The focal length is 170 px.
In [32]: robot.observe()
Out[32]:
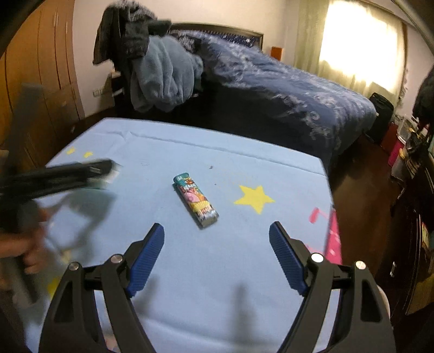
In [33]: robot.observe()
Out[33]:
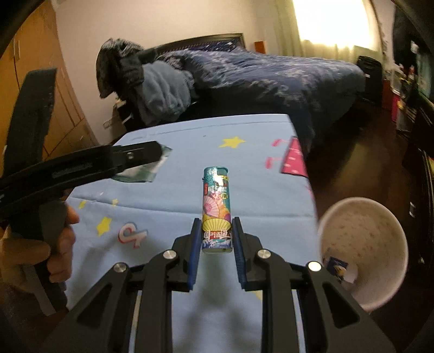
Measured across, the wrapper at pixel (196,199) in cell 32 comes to 23 millimetres.
